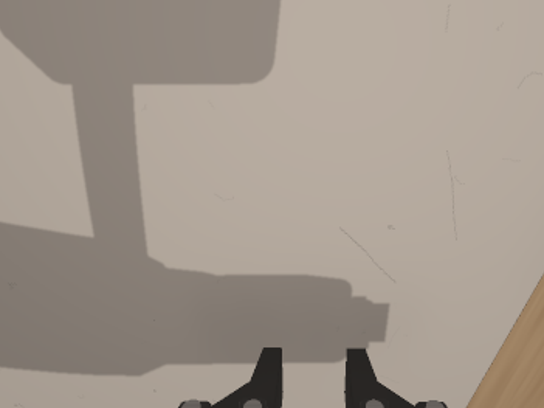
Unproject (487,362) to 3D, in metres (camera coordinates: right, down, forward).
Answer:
(0.085, 0.062, 0.131)

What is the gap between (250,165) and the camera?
108 mm

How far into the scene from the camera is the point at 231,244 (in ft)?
0.39

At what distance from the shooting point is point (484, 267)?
0.11m

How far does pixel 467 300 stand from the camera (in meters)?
0.12

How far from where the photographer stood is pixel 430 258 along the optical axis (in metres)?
0.11

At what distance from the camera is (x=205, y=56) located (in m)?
0.10

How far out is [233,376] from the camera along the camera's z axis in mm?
145

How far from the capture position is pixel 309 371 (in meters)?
0.14

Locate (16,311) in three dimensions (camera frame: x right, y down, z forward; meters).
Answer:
(-0.086, 0.037, 0.139)

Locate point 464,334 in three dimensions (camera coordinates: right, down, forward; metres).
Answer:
(0.073, 0.049, 0.126)

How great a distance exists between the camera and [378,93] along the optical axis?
0.10 m
